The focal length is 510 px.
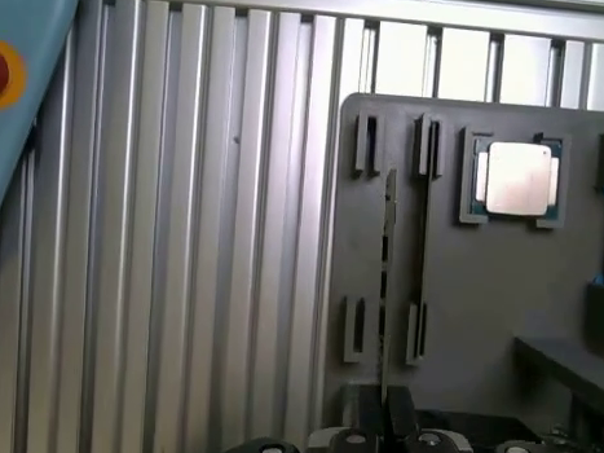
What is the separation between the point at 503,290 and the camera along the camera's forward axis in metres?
0.31

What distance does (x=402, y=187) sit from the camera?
12.17 inches

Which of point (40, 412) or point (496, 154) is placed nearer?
point (496, 154)

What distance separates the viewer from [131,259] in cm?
32.0

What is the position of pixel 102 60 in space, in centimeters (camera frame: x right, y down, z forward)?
(-12.2, -10.2, 32.5)

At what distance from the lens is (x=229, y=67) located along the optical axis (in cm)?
32.2

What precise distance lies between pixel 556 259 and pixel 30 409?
33.9 centimetres

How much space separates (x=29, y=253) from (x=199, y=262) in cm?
10.4

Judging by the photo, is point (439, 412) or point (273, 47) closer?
point (439, 412)

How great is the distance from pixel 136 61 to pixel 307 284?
17.2 centimetres

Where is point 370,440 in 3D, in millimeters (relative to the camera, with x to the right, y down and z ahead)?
(15, 46, 106)

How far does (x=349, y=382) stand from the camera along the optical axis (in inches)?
12.14

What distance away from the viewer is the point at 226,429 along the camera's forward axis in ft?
1.04

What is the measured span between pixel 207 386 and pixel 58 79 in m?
0.21

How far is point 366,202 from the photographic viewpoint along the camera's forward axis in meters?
0.31

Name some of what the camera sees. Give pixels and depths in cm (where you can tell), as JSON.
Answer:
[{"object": "ram", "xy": [387, 241]}, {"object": "processor chip", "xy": [517, 179], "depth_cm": 29.4}, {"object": "grey holder plate", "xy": [494, 287], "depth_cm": 30.6}]

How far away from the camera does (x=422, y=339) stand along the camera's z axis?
0.29 metres
